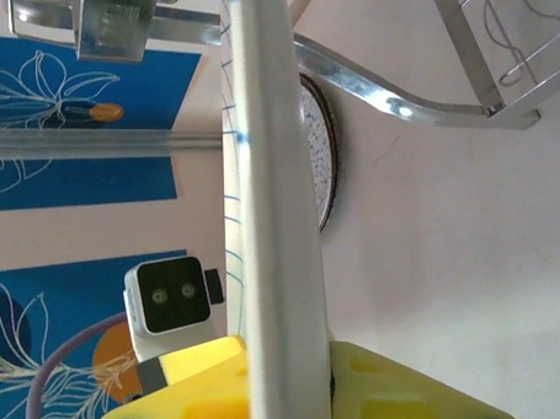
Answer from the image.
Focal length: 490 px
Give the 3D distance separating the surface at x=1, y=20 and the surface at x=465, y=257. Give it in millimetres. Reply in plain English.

Between the surface at x=1, y=20 and the surface at x=465, y=257, the distance is 659 millimetres.

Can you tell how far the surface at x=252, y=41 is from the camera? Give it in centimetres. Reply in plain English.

The surface at x=252, y=41 has a depth from the camera of 6.1 centimetres.

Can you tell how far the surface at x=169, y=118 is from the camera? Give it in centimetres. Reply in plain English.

The distance between the lens and the surface at x=169, y=118 is 97.6 centimetres.

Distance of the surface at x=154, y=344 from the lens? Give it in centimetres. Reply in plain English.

Measured from the camera, the surface at x=154, y=344 is 27.1 centimetres away.

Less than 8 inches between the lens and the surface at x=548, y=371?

no

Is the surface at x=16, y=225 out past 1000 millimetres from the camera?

no

